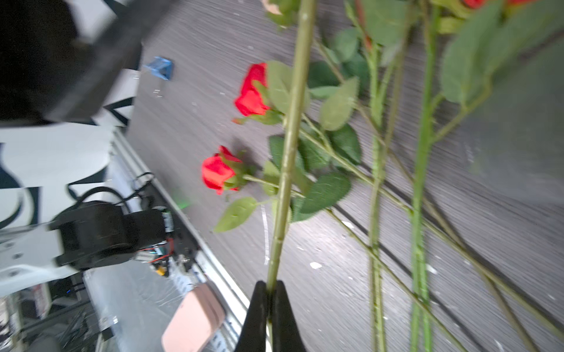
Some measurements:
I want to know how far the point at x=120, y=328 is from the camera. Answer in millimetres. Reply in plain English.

The point at x=120, y=328 is at a depth of 550 mm.

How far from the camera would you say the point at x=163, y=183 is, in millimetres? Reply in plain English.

From the viewpoint of this photo, the point at x=163, y=183 is 406 mm away.

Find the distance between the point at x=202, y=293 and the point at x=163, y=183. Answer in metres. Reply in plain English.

The point at x=163, y=183 lies at a distance from the point at x=202, y=293 of about 0.217 m.

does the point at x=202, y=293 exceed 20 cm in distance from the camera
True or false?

true

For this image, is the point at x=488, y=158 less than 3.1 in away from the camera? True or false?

false

